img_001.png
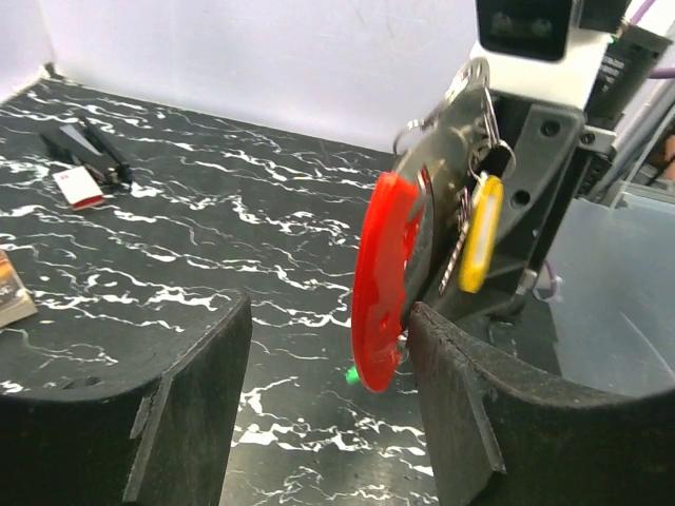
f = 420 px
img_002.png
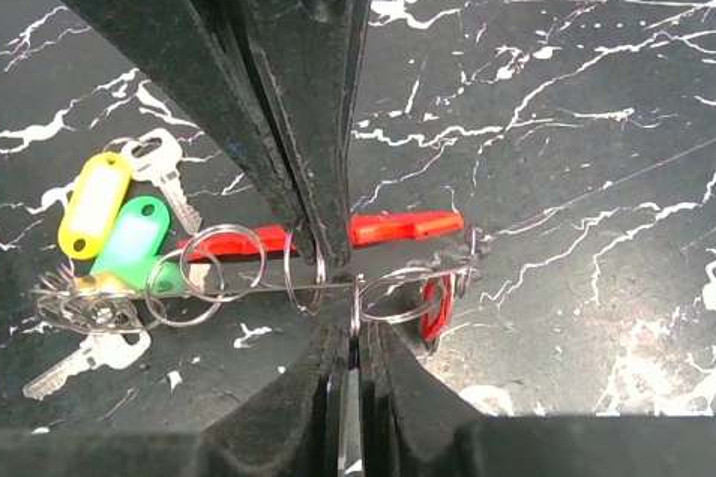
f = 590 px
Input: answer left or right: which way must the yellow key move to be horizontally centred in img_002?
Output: Right
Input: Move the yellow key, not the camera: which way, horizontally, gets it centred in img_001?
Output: Left
